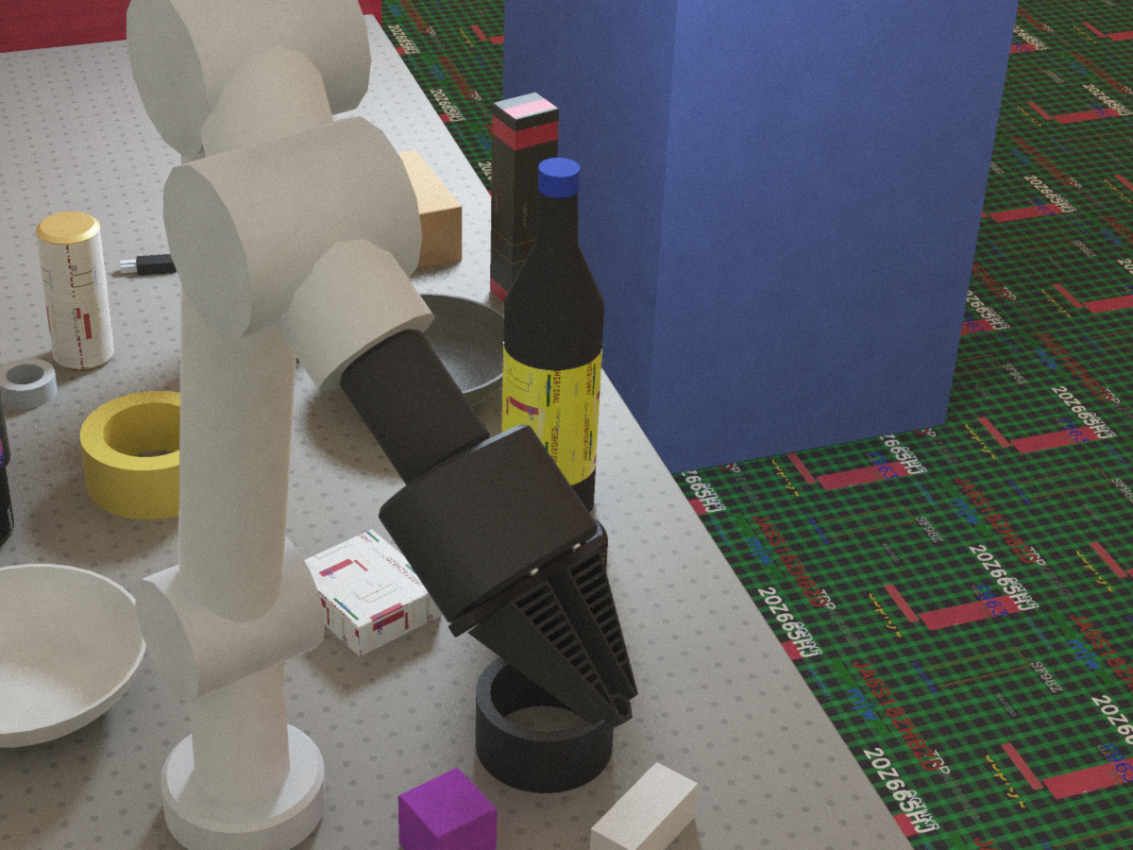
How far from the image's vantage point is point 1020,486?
322.2 centimetres

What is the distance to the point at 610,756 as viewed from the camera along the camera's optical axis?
136.3 centimetres

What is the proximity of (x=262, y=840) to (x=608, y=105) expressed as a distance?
1.976 metres

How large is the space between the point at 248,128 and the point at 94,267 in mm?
839

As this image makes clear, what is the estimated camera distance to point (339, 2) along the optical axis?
0.931m

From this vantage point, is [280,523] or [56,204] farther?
[56,204]

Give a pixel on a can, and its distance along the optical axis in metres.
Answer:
(75, 290), 1.684 metres

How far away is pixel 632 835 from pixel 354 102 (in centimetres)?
53.6

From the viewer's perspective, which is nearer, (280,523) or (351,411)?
(280,523)

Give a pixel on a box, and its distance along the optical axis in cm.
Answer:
(517, 181), 176.9 cm

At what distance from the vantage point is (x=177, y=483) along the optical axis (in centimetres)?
155.4

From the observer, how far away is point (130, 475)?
154.1 cm

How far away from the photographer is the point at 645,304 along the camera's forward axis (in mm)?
3056

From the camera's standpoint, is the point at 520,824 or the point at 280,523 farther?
the point at 520,824

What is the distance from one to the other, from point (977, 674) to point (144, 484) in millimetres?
1621

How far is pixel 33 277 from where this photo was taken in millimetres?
1862

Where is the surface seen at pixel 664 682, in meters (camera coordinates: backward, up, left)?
(-1.430, -0.186, -0.071)

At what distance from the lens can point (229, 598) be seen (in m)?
1.165

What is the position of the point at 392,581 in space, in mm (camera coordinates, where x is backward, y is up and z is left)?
(-1468, -116, 129)
